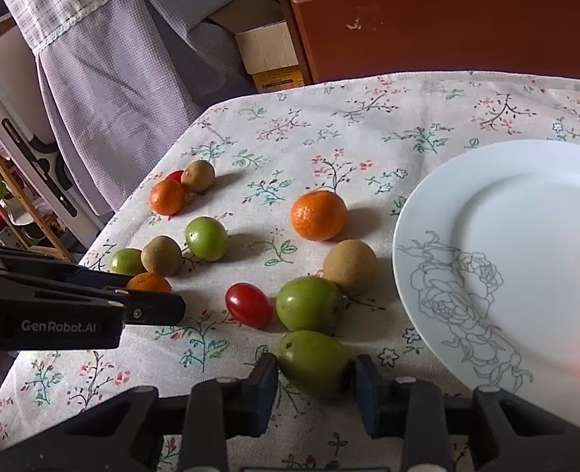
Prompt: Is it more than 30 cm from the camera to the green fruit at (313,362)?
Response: no

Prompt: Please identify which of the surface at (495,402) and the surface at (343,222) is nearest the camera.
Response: surface at (495,402)

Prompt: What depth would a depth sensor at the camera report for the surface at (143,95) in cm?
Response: 54.3

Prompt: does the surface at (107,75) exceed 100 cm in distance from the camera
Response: no

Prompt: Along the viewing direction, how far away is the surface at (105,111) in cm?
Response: 55.4

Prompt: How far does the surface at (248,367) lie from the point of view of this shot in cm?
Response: 18.4

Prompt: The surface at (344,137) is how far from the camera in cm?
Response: 31.8

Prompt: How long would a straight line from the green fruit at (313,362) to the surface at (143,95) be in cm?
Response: 54.2

